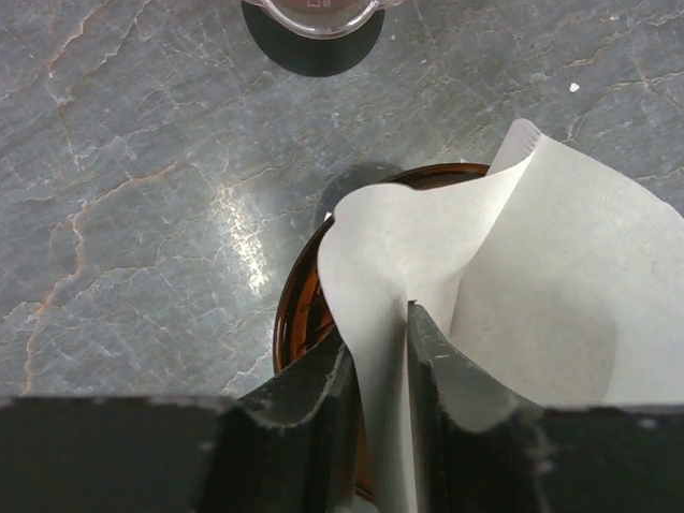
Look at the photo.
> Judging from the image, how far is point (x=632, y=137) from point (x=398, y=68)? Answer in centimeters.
18.6 centimeters
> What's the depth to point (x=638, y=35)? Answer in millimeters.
315 millimeters
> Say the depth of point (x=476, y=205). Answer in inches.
5.8 inches
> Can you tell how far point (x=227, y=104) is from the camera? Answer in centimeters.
31.7 centimeters
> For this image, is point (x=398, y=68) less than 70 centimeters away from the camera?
Yep
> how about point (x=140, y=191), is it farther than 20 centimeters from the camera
Yep
